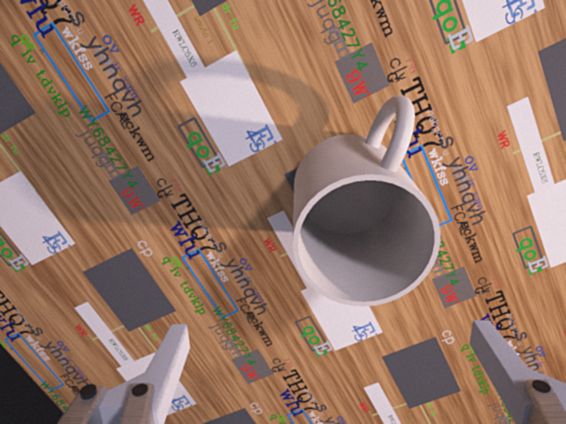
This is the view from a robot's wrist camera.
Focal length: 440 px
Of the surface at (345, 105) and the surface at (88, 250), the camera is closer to the surface at (345, 105).
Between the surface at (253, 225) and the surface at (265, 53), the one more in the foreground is the surface at (265, 53).
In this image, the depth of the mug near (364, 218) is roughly 33.0 centimeters.
